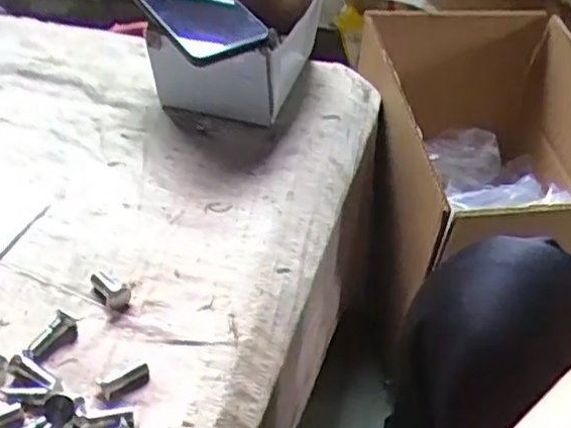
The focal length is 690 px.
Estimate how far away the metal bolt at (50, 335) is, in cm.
48.9
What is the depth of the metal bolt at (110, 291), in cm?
51.8
